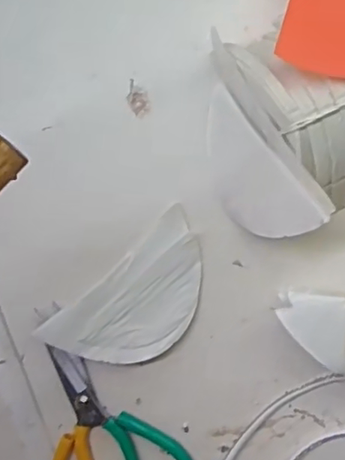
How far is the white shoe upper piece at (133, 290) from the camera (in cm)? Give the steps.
Edges: (44, 343), (185, 214)
True size ≈ 14.0 cm
Size in the image = √((185 − 44)² + (343 − 214)²) = 191 px
Focal length ≈ 570 px
Distance from the camera = focal length × true size / size in the image = 570 × 14.0 / 191 = 41.8 cm
